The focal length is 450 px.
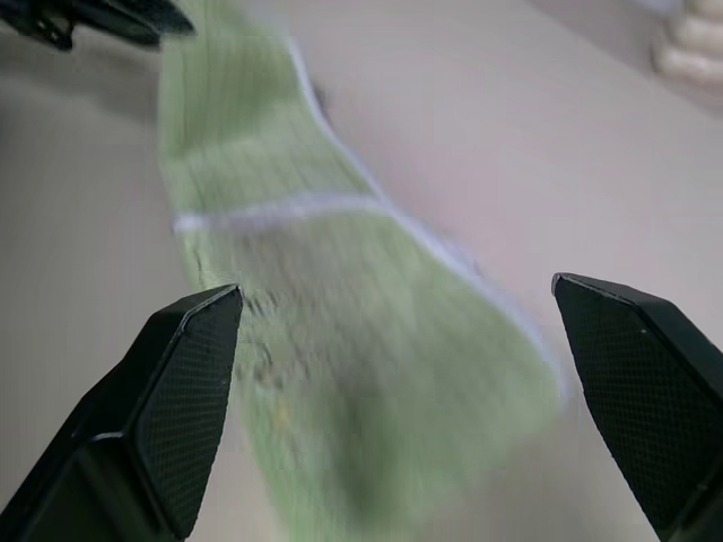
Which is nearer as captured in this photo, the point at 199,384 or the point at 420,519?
the point at 199,384

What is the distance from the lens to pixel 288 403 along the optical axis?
0.593 ft

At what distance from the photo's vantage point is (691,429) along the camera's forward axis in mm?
61

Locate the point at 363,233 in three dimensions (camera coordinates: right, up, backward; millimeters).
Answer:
(3, 20, -243)

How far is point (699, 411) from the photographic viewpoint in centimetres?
6.0

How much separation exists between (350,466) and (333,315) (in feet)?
0.224

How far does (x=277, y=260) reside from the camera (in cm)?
22.9

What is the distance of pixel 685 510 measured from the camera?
0.205 feet

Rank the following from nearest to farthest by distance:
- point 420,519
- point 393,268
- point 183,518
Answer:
point 183,518 < point 420,519 < point 393,268

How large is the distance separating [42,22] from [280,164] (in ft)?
0.494

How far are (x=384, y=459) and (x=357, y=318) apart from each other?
0.064 meters

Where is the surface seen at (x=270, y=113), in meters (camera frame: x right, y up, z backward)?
(-0.060, 0.108, -0.305)

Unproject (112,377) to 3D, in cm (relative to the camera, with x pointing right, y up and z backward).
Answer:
(-3.5, -1.5, -6.3)

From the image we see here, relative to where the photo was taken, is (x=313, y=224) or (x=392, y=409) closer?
(x=392, y=409)

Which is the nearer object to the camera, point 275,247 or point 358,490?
point 358,490

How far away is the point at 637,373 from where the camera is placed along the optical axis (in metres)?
0.072

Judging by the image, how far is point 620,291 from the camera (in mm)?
82

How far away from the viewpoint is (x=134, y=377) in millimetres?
62

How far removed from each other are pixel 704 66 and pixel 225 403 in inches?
22.15

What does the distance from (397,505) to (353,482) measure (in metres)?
0.017

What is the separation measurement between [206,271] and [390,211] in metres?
0.106

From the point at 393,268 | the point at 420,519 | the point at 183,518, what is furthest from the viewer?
the point at 393,268

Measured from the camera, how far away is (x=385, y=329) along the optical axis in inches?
8.04
